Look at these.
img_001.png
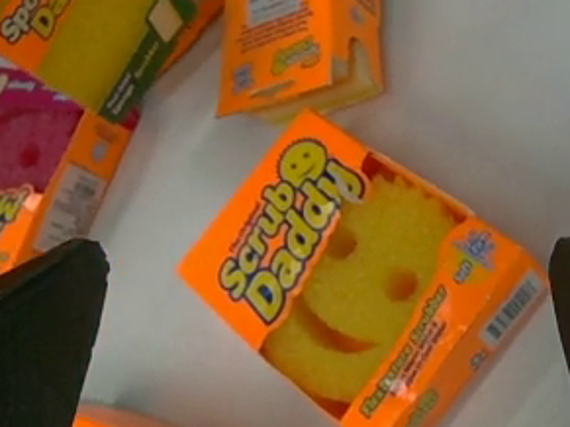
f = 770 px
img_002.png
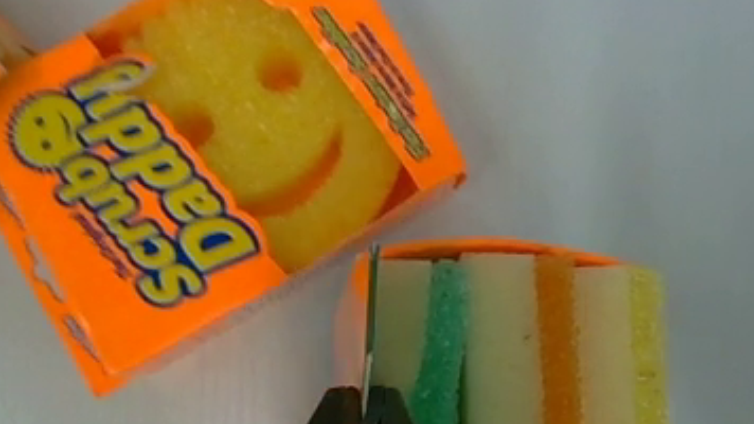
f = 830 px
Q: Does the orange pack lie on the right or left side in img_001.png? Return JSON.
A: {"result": "right"}
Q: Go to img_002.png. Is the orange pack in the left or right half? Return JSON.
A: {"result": "left"}
